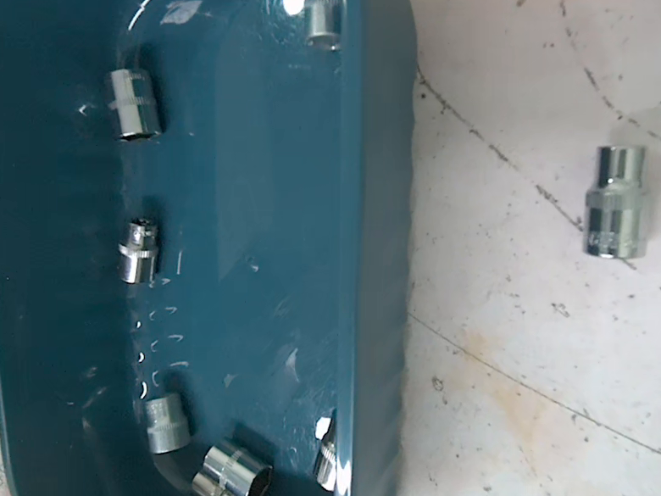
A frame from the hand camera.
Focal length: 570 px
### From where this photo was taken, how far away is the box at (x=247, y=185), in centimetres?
23.6 centimetres

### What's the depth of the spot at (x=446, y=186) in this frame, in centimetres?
19.5 centimetres

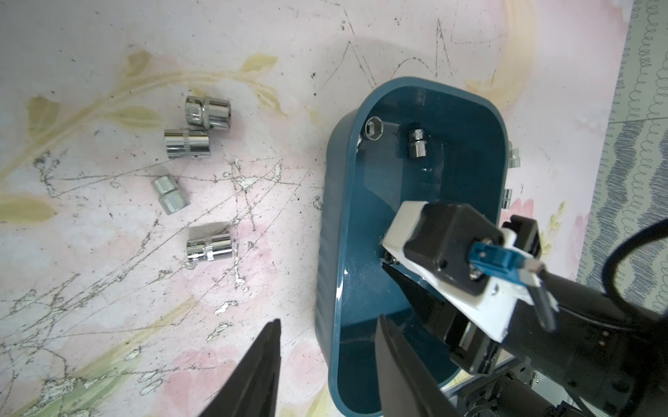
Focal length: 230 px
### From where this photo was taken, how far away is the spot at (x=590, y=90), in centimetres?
38.7 centimetres

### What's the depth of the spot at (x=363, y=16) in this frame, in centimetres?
20.4 centimetres

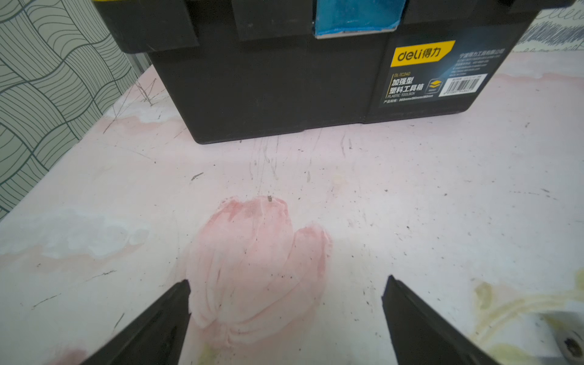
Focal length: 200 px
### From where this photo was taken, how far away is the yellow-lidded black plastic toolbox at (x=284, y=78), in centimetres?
18.8 centimetres

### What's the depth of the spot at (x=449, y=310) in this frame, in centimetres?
13.3 centimetres

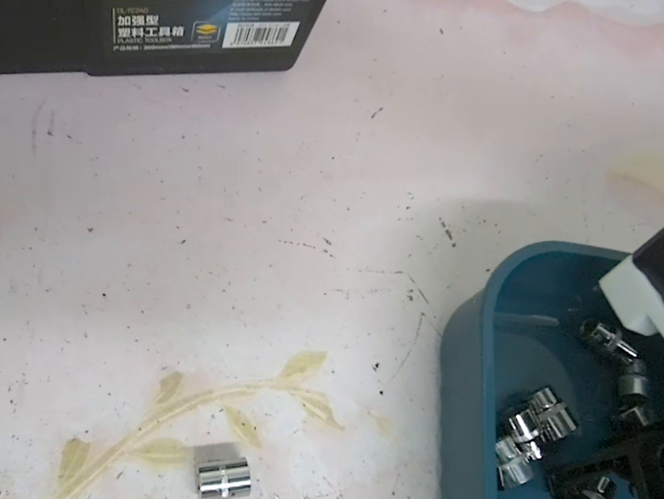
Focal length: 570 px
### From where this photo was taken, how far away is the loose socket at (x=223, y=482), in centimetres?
26.4 centimetres

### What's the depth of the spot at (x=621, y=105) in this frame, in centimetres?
47.1 centimetres

